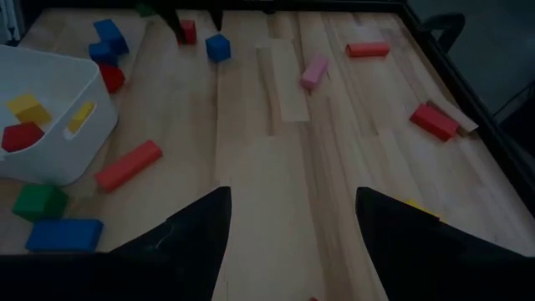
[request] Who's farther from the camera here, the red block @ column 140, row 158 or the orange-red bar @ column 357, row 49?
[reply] the orange-red bar
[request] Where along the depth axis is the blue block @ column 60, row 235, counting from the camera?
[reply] 10.6 in
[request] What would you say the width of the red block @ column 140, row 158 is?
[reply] 1.1 in
